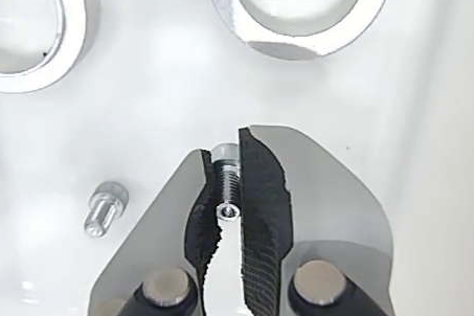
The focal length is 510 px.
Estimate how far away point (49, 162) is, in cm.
17.9
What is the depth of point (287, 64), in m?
0.16
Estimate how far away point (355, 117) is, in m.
0.17
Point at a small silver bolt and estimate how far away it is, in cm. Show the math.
Location: (108, 202)
Edge pixels: (91, 236), (117, 183)
Size in the image = √((117 − 91)² + (236 − 183)²) = 59 px
Real size ≈ 2.1 cm
Distance = focal length × real size / size in the image = 510 × 2.1 / 59 = 18.2 cm
